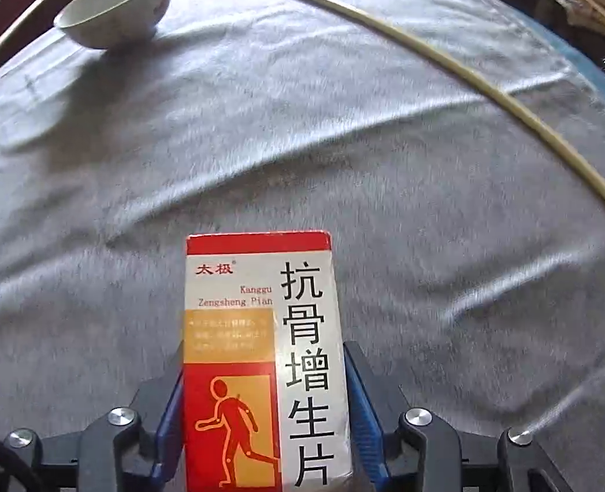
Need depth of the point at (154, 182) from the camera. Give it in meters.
0.187 meters or so.
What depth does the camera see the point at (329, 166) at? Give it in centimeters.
Roughly 18.3 centimeters.
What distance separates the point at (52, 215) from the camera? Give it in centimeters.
18.3 centimeters.
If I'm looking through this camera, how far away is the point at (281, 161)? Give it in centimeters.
Its depth is about 18.6 centimeters.
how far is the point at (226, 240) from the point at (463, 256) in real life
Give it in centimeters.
Approximately 11.1 centimeters.
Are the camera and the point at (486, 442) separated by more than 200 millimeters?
No
